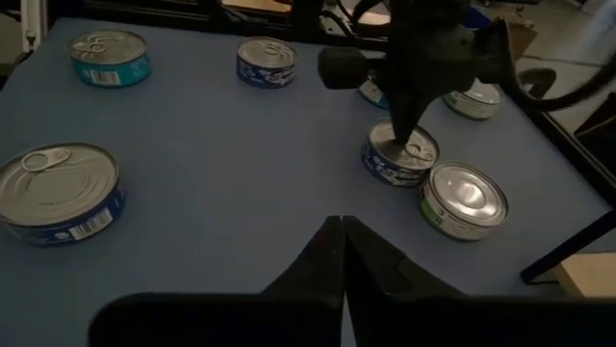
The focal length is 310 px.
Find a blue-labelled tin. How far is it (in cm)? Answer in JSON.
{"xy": [266, 56], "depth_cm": 43.3}
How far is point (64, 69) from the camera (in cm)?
38.3
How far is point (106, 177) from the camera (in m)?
0.256
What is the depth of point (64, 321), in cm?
20.7
